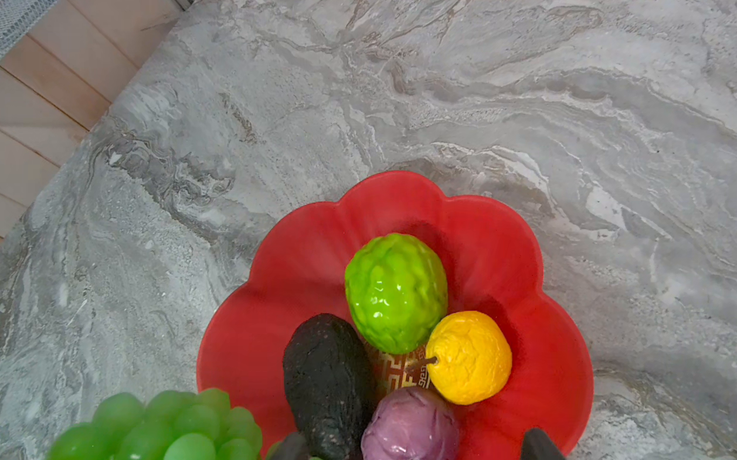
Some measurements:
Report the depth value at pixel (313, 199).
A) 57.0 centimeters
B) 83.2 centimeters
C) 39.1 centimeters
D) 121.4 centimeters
C)

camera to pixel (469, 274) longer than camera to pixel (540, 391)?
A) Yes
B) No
A)

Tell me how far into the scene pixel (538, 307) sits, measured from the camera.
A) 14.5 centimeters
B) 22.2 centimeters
B)

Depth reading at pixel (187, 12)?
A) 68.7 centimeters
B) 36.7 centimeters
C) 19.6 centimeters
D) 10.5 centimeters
A)

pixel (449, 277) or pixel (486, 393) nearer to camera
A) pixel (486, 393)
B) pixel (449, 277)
A)

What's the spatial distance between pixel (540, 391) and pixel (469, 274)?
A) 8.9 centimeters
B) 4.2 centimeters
A)

